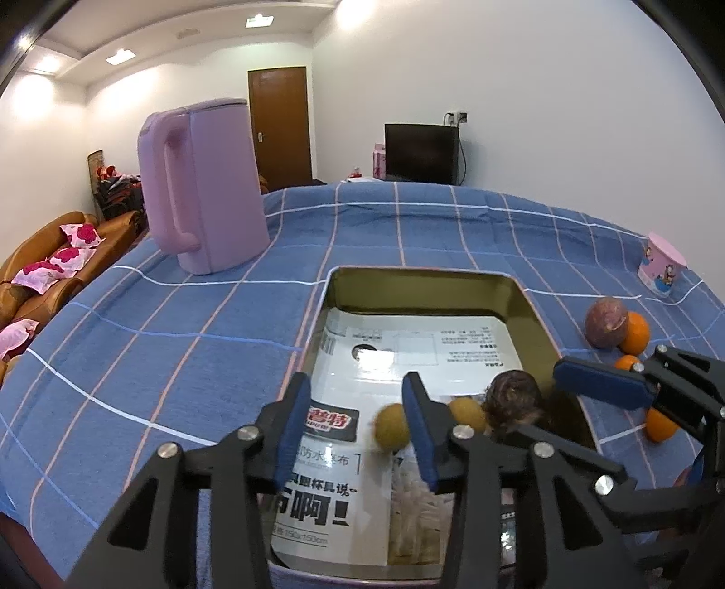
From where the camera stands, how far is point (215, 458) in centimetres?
6.9

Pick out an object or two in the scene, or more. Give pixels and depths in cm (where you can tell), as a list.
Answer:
- purple passion fruit [605,322]
- dark wrinkled passion fruit [512,394]: 13.4 cm
- pink paper cup [662,263]
- small tan fruit [392,426]: 12.7 cm
- purple kettle [204,190]: 26.1 cm
- rectangular tin tray [539,313]

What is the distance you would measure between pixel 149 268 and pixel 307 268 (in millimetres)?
231

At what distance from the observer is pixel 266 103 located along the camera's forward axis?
3.085m

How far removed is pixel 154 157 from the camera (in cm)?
18.1

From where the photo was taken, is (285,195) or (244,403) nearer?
(244,403)

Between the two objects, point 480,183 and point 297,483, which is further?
point 480,183

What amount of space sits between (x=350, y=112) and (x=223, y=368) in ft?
10.680

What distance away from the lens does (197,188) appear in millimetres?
254

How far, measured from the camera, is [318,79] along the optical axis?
9.581ft

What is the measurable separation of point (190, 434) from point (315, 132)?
4543 millimetres

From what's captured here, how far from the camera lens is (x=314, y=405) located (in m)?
0.157

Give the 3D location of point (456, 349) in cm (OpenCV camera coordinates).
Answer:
(7.8, 3.0, 19.9)

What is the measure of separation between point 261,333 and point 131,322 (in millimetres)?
165

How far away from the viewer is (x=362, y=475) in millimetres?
126

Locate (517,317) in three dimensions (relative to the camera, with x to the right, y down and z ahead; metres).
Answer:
(0.126, 0.006, 0.188)

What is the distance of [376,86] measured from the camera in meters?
1.933
